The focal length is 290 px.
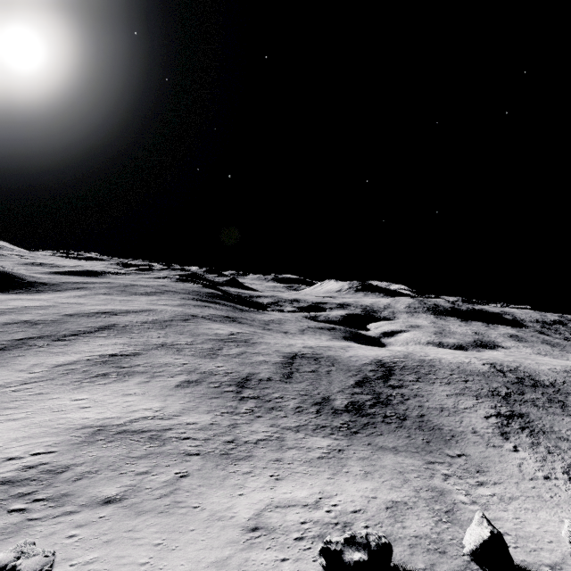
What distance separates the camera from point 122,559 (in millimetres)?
11961

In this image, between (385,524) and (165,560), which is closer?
(165,560)

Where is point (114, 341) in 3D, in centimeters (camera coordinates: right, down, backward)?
(-3353, 1094, -5603)

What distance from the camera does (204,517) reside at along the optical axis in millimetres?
15367

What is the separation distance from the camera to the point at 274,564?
42.2ft

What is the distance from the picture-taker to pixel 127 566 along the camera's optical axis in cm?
1168

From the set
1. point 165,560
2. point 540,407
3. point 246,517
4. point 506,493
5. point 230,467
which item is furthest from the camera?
point 540,407

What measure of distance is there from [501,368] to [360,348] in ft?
105

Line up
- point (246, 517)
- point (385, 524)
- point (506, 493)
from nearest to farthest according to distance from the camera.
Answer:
point (246, 517) < point (385, 524) < point (506, 493)

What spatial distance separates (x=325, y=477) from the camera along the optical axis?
72.7 feet

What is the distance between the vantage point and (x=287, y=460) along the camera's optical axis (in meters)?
23.7

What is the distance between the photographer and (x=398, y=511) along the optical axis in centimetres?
1923

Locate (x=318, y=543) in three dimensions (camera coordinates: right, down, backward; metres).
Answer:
(1.72, 13.31, -14.71)

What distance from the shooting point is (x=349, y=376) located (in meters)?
49.7

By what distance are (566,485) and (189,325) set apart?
232 ft

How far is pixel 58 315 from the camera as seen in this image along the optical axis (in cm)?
7256

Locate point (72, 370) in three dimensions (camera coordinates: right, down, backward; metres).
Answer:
(-30.23, 12.11, -40.56)

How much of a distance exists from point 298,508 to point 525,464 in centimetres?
2827

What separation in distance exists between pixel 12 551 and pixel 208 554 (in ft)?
25.5

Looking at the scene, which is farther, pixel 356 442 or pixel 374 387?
pixel 374 387

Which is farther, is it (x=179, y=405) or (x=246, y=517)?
(x=179, y=405)

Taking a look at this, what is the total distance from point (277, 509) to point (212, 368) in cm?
3064

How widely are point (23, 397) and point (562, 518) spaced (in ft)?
167
